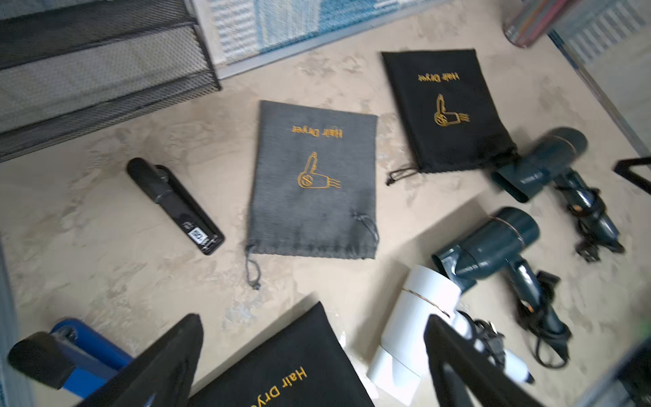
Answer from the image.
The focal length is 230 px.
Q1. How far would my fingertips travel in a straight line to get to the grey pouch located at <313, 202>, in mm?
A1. 281 mm away.

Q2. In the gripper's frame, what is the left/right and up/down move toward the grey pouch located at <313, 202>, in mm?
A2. It's 3 mm left and 87 mm down in the gripper's frame.

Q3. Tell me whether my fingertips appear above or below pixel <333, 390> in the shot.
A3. In the shot, the fingertips are above pixel <333, 390>.

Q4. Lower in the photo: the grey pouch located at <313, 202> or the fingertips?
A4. In the photo, the fingertips appear lower than the grey pouch located at <313, 202>.

